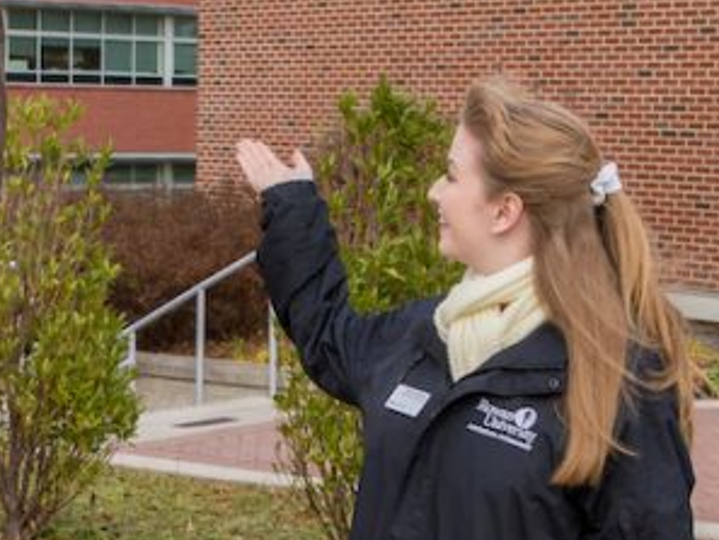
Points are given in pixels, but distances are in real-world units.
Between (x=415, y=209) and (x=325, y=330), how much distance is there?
4281 millimetres

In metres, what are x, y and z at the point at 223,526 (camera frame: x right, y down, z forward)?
(-0.65, 1.23, 9.13)

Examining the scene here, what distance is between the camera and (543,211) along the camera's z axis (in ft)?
10.8

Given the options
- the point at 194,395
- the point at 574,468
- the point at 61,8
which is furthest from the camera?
the point at 61,8

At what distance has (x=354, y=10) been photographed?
19051 mm

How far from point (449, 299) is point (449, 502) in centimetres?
37

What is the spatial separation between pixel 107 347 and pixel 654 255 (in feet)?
18.0

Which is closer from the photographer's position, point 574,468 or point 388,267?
point 574,468

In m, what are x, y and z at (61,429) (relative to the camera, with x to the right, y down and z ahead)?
(-1.34, 0.72, 8.53)

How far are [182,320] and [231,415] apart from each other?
10.4ft

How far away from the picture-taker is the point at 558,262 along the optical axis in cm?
326

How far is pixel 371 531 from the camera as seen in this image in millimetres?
3233

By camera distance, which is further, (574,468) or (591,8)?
(591,8)

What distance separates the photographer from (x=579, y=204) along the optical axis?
331 cm

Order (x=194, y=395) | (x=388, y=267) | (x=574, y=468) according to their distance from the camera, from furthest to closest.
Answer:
(x=194, y=395) > (x=388, y=267) > (x=574, y=468)

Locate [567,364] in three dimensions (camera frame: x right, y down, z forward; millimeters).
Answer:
(350, 159, 3202)

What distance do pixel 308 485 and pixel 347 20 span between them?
11.7 meters

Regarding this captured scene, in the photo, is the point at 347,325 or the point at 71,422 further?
the point at 71,422

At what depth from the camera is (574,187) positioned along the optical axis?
10.8 ft

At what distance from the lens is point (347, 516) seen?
7868mm

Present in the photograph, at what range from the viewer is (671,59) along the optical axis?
52.7 feet

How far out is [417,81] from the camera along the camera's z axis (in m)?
18.4

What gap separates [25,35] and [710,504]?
29.4m
